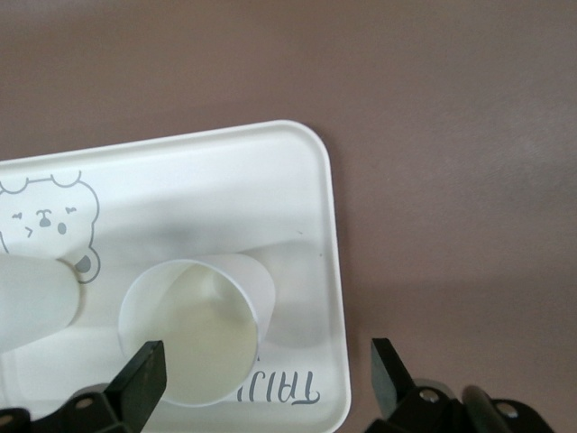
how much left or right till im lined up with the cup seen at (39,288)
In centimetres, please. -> Roughly 17 cm to the left.
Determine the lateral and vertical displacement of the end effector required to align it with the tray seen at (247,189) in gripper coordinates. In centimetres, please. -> Shift 2 cm to the left and 7 cm up.
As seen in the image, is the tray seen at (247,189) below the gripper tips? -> No.
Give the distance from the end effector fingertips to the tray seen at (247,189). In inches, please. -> The gap is 5 in.
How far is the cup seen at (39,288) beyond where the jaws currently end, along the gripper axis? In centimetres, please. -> The cup seen at (39,288) is 9 cm ahead.
